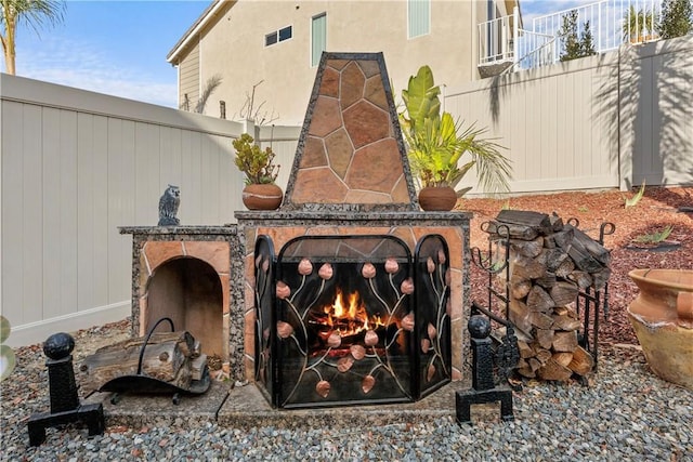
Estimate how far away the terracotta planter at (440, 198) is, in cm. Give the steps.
Edge pixels: (418, 198), (457, 198)
True size ≈ 25.1 cm
Apparent size = 457 - 418 = 39 px
Focal length ≈ 390 px
Distance = focal length * true size / apparent size = 390 * 25.1 / 39 = 251.0 cm
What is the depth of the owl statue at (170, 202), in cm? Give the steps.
Edge pixels: (169, 184), (168, 226)
True size ≈ 29.2 cm
Apparent size = sqrt((169 - 168)^2 + (226 - 184)^2) = 42 px
Distance = focal length * true size / apparent size = 390 * 29.2 / 42 = 271.1 cm
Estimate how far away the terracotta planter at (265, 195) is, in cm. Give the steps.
Edge pixels: (242, 196), (283, 196)
True size ≈ 25.2 cm
Apparent size = 283 - 242 = 41 px
Distance = focal length * true size / apparent size = 390 * 25.2 / 41 = 239.7 cm
